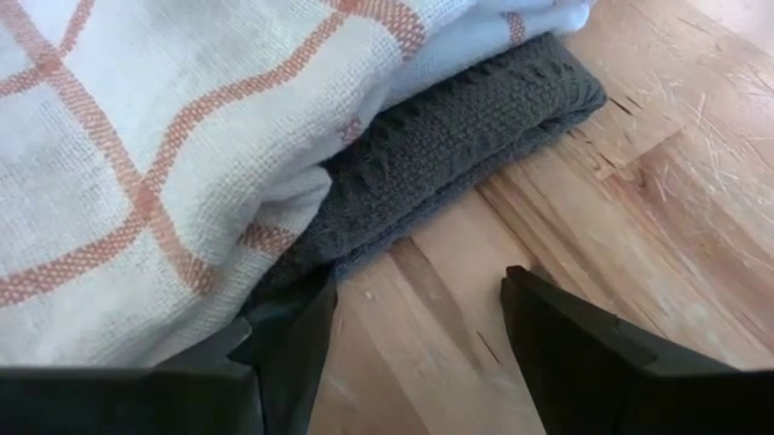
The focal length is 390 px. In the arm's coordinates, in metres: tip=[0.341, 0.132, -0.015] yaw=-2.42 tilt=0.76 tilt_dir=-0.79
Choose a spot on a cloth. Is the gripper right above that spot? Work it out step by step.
Cloth: at (182, 102)
Going straight down, the gripper lands at: (424, 285)
Offset right in the picture ≈ -0.049 m
Offset up in the picture ≈ 0.027 m
Picture right, in the arm's axes = (cos(yaw), sin(yaw)) = (cos(-2.42), sin(-2.42)) = (-0.751, -0.661)
Picture up, in the arm's axes = (-sin(yaw), cos(yaw)) = (0.661, -0.751)
Move = offset right × picture right + offset up × picture up = -0.049 × (-0.751, -0.661) + 0.027 × (0.661, -0.751) = (0.055, 0.012) m
Goal = tip + move = (0.341, 0.132) + (0.055, 0.012) = (0.396, 0.144) m
Length of the move = √(0.055² + 0.012²) = 0.056 m
Lined up (within 0.02 m)? 0.056 ≥ 0.02, so no
